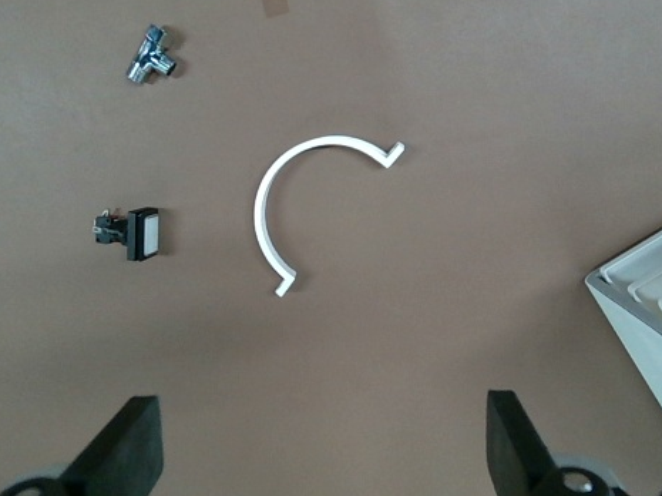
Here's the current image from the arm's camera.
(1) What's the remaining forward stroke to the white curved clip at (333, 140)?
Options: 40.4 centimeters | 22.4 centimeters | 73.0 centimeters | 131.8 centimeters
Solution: 40.4 centimeters
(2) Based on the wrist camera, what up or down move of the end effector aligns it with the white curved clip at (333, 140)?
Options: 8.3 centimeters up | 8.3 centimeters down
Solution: 8.3 centimeters up
